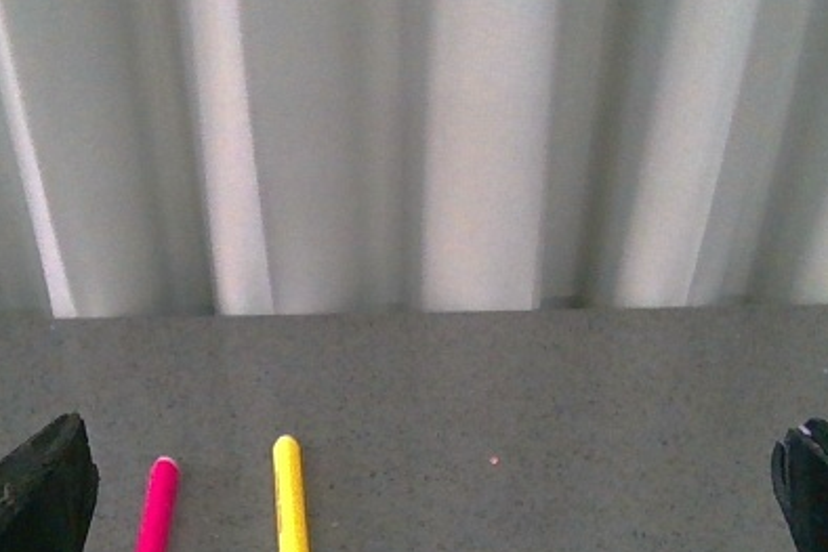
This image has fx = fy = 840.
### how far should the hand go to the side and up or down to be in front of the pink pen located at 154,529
11.6 cm left; 28.3 cm down

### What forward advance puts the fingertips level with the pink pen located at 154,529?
approximately 23.8 cm

